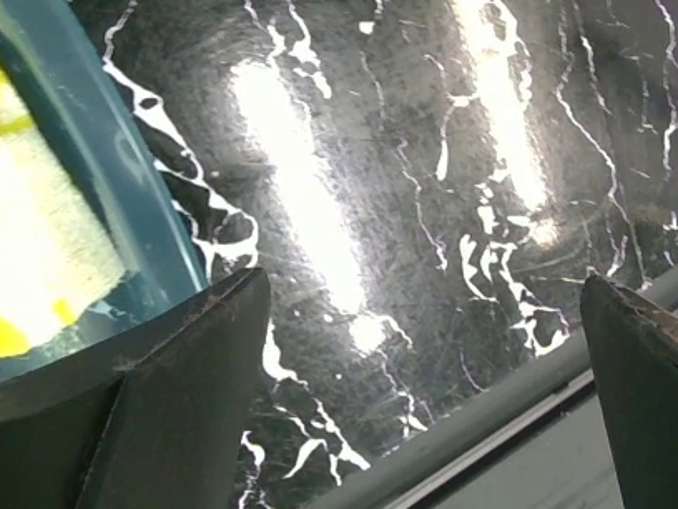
How far laterally do the gripper fingers have to travel to be aligned with the yellow towel at pixel 7,255, in centimetres? Roughly is fine.
Answer: 13 to the left
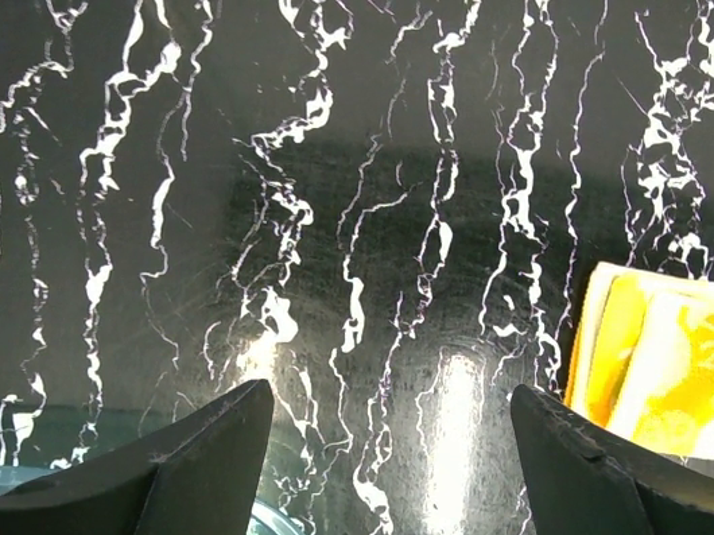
How far laterally do the gripper fingers have to travel to be aligned with the yellow towel at pixel 702,369, in centimetres? Roughly is fine.
Answer: 21 to the right
